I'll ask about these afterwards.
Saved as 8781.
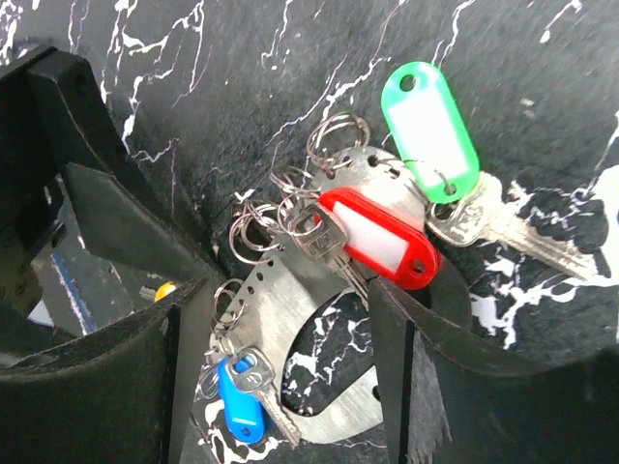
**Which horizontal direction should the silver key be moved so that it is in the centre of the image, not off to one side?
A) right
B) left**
B

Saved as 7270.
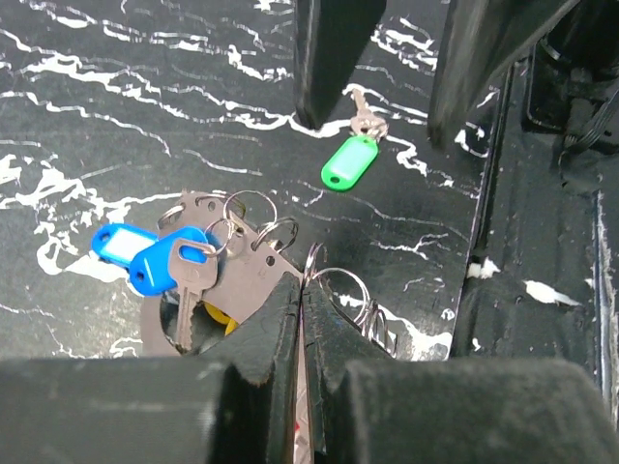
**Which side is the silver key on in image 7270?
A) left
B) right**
A

